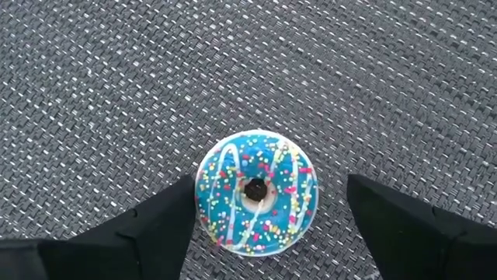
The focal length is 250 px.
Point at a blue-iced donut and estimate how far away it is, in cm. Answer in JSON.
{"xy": [256, 221], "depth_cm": 9.1}
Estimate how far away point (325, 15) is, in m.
0.115
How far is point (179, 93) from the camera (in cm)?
11.5
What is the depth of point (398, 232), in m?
0.076
